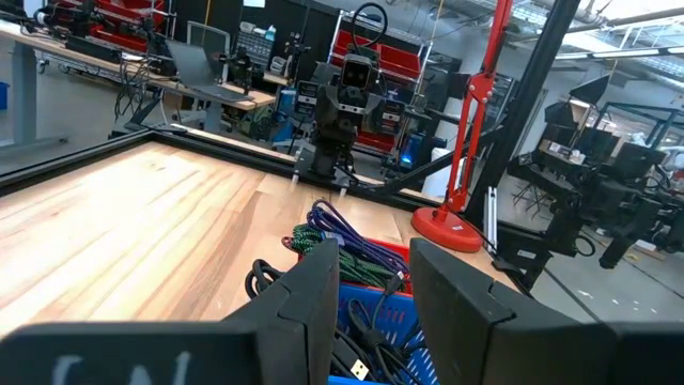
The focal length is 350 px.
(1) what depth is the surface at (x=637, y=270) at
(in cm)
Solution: about 366.6 cm
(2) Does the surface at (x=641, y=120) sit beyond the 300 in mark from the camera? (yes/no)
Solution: no
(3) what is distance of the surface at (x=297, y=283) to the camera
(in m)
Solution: about 0.074 m
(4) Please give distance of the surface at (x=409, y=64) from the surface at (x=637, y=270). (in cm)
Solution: about 336.7 cm
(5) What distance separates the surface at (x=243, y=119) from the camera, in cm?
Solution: about 250.8 cm
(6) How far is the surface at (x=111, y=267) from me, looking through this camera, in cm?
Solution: about 34.7 cm
